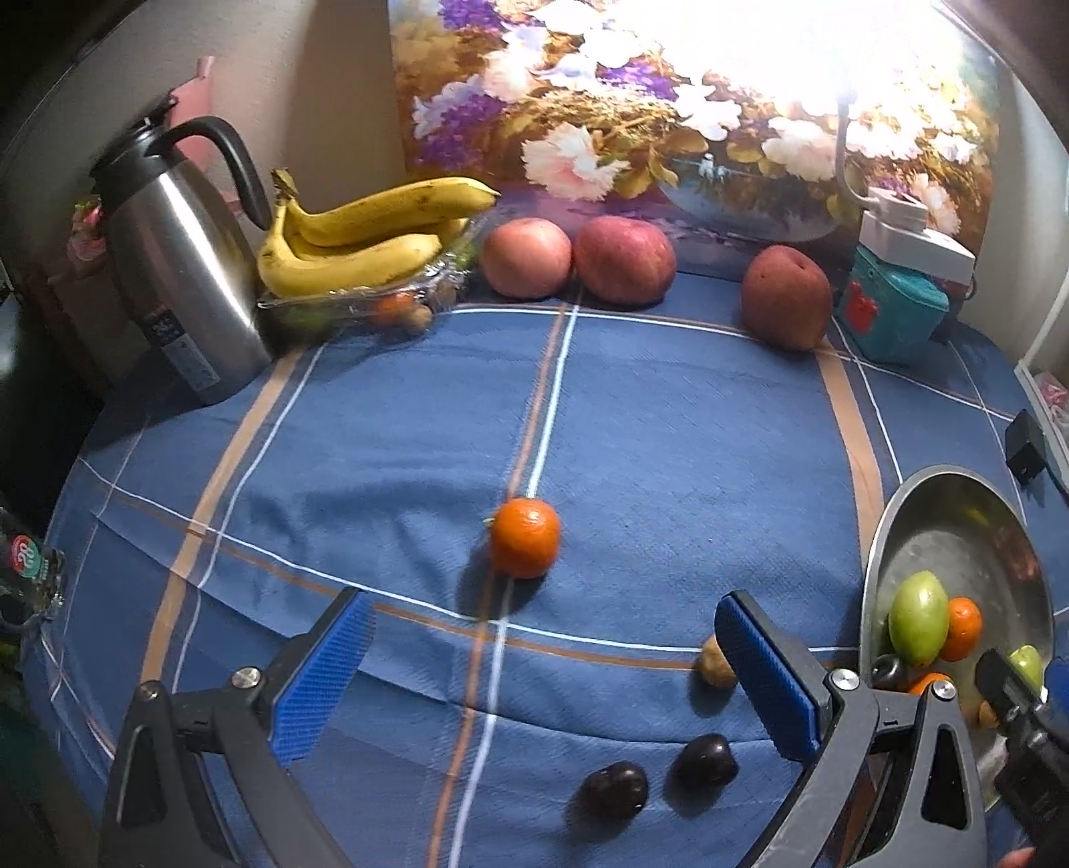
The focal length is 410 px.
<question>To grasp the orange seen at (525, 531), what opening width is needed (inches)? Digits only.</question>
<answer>1.2</answer>
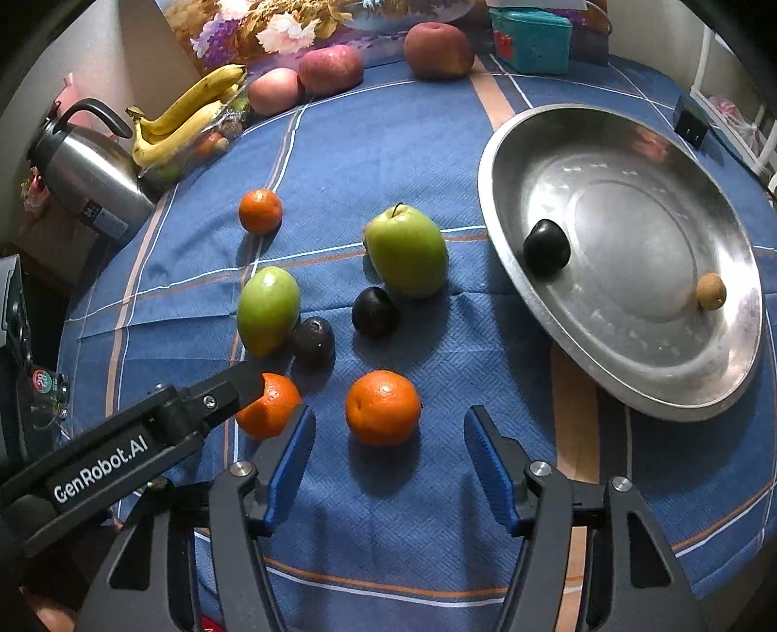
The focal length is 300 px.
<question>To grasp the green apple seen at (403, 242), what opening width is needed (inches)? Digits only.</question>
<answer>1.5</answer>
